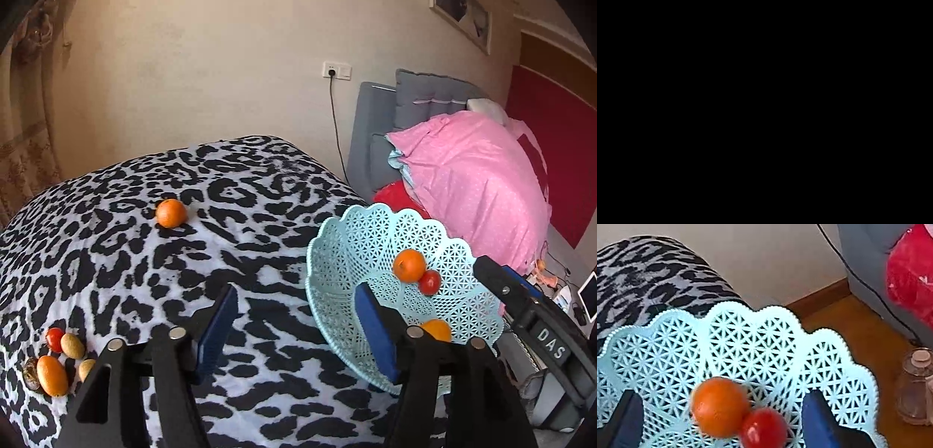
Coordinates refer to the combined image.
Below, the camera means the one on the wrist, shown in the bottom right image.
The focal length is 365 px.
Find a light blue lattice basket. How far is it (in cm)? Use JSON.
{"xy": [783, 334], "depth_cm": 22.7}
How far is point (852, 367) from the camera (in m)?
0.176
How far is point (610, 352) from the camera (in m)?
0.257
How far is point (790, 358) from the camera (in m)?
0.225
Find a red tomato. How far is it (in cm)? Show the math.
Pixel: (764, 432)
Edge pixels: (742, 425), (788, 442)
Apparent size = sqrt((788 - 742)^2 + (442 - 425)^2) = 49 px
Physical size ≈ 2.8 cm
Distance = focal length * physical size / apparent size = 365 * 2.8 / 49 = 20.9 cm
